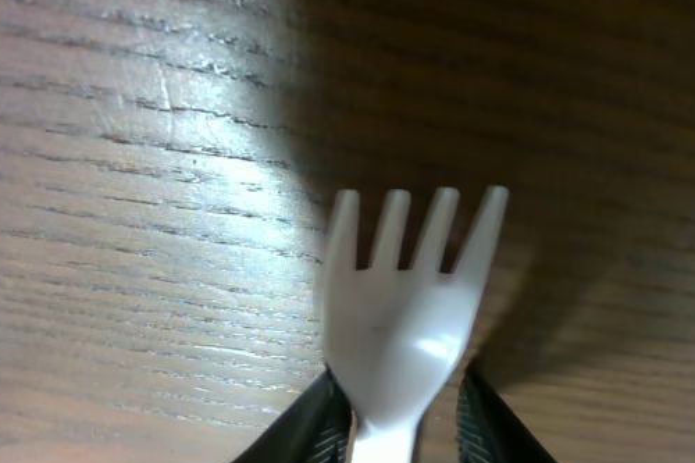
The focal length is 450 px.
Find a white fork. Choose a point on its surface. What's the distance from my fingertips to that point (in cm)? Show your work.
Where the fingertips would meet: pixel (396, 407), depth ≈ 9.5 cm
White fork: pixel (396, 313), depth ≈ 7.7 cm
Forward = object depth - fingertip depth = 7.7 - 9.5 = -1.8 cm
Right of the fingertips ≈ 0.0 cm
Down from the fingertips ≈ -2.3 cm
Total distance = √(forward² + right² + down²) = √((-1.8)² + 0.0² + (-2.3)²) = 2.9 cm
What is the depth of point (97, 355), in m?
0.09
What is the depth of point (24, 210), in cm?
6.8
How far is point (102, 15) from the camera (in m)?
0.05
